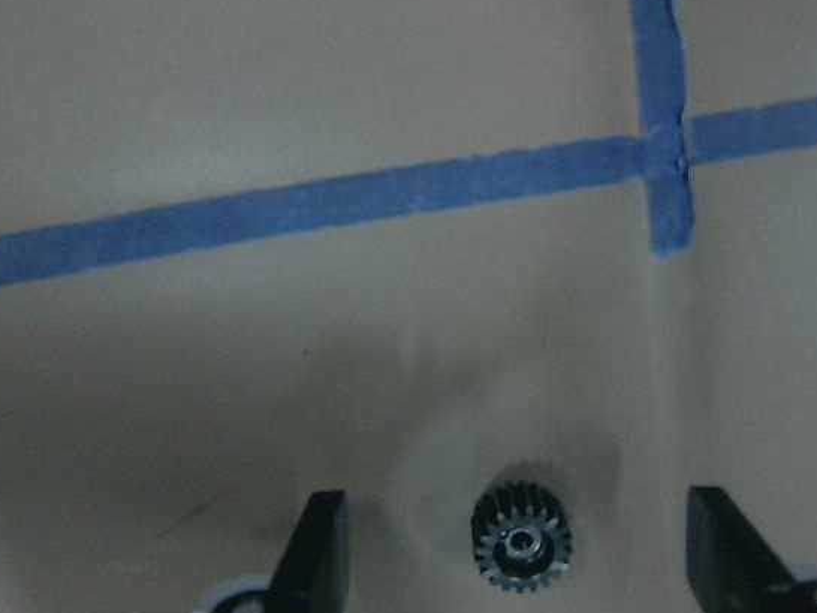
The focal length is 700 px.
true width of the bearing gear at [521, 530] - 23 mm
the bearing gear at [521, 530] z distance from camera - 163 mm
